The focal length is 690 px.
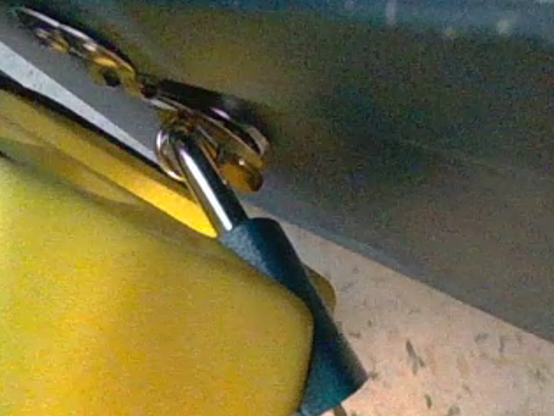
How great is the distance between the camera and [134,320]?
0.068 m

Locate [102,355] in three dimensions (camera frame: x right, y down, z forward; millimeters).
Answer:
(-16, 14, 67)

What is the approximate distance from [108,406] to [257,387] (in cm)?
1.6

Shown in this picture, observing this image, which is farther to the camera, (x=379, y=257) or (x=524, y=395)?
(x=379, y=257)

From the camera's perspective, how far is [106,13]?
7.7cm

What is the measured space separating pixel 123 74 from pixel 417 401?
74 mm

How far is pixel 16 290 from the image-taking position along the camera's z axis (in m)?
0.064

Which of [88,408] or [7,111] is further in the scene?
[7,111]

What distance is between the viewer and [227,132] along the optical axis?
88mm

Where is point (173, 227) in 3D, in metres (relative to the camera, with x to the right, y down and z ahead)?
(-0.011, 0.002, 0.075)

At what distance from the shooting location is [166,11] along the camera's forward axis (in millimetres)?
67

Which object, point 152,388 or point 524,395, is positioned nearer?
point 152,388

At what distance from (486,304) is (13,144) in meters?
0.075

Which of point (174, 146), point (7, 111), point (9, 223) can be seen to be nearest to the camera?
point (9, 223)

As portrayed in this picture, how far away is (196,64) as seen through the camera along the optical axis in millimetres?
75

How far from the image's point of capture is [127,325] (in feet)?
0.222

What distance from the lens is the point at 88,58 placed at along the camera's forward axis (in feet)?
0.297

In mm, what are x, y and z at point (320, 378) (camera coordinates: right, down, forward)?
(5, 20, 79)

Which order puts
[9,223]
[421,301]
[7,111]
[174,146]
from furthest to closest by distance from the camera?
[421,301] > [7,111] > [174,146] > [9,223]

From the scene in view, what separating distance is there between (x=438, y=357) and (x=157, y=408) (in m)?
0.066

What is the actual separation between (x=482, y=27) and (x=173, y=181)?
0.076 m

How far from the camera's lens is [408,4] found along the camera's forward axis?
0.147 ft
